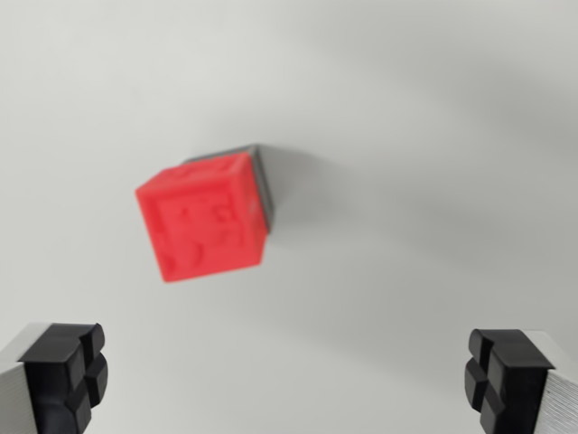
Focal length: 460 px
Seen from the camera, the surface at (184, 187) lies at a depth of 0.236 meters.
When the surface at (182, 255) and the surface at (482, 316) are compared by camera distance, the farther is the surface at (482, 316).
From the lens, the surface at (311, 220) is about 0.348 meters away.
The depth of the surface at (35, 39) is 0.317 meters.
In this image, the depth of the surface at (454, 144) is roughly 0.331 meters.
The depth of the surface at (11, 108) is 0.330 meters.
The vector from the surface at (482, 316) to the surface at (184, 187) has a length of 0.262 meters.
